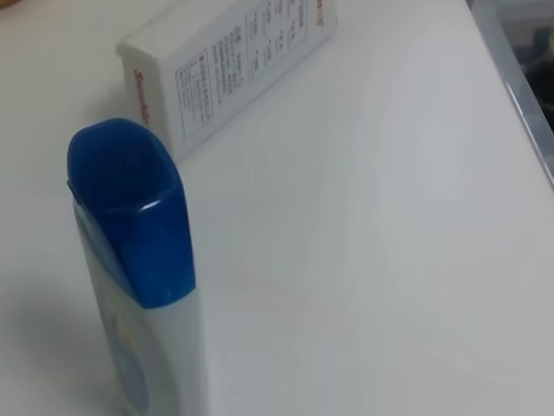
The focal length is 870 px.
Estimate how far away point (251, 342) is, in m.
0.430
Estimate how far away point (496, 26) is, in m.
0.572
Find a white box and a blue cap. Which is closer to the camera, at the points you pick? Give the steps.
White box: at (212, 50), depth ≈ 46.6 cm
Blue cap: at (124, 178), depth ≈ 27.2 cm
Compare the depths: 27.2 < 46.6
Answer: blue cap
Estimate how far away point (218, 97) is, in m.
0.494
